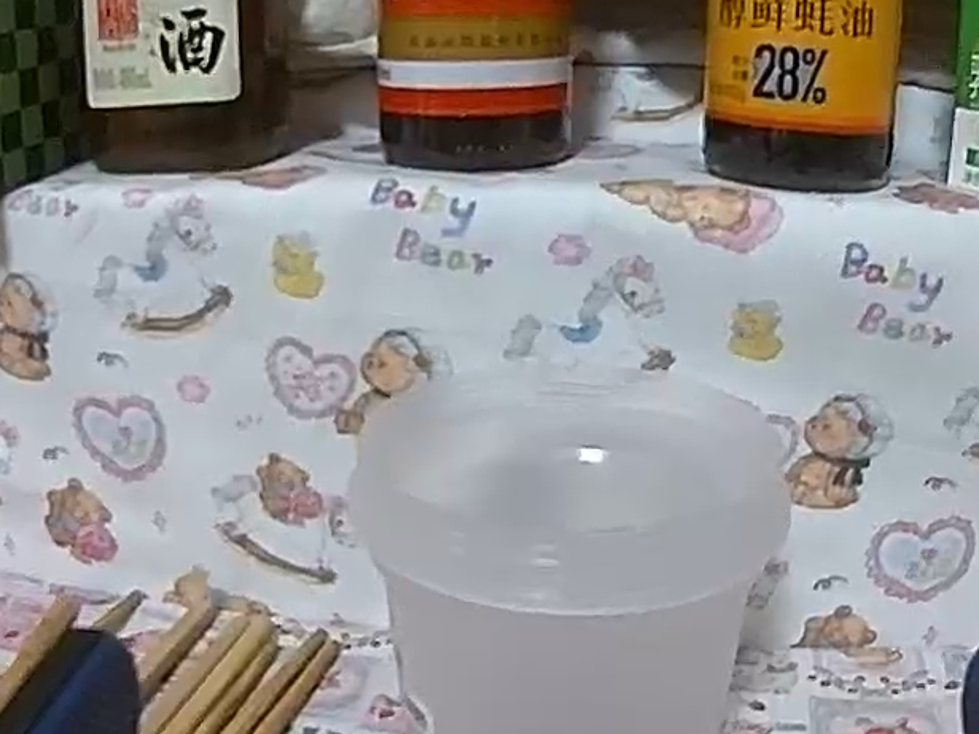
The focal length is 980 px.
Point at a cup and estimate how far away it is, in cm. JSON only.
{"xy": [569, 602], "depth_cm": 17.2}
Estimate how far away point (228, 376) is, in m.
0.288
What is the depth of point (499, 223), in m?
0.265
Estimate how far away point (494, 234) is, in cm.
26.6
